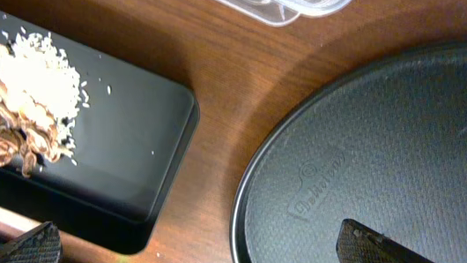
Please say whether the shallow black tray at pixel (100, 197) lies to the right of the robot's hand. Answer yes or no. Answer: No.
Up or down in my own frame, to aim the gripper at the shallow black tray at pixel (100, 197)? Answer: Down.
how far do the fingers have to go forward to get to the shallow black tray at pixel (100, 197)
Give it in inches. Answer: ~7.2 inches.
